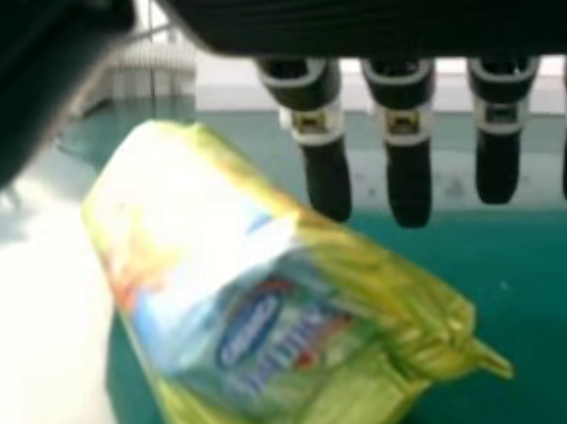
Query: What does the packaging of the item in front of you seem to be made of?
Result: Shiny, flexible plastic film
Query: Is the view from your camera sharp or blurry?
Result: Blurry, with overexposed bright areas
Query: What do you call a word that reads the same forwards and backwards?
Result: A palindrome
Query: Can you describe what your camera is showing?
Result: A shiny yellow-green packet with a blue oval logo is seen close up above a teal surface, with black robotic fingers hanging down from the top of the view.
Query: Not the pixel distance, the real one: how far is the surface at (450, 329) from the packet at (257, 346)? Give it in millimeters. Number only.
Result: 33
